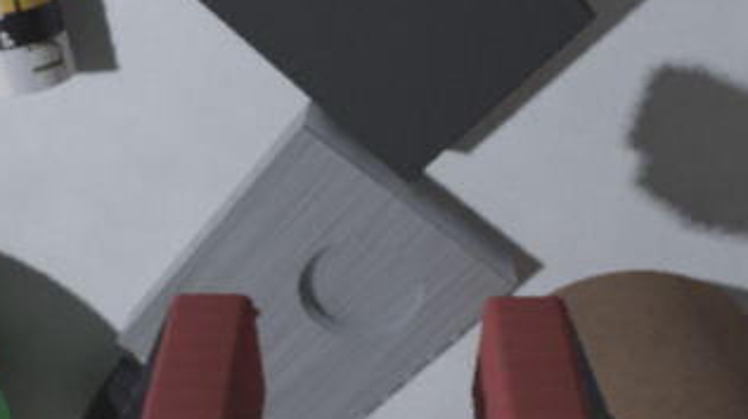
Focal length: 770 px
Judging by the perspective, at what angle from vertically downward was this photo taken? 30 deg
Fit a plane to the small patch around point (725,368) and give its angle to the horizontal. 87 deg
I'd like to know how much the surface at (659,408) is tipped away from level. 87 deg
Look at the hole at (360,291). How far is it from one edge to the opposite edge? 4 cm
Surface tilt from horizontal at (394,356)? 0 deg
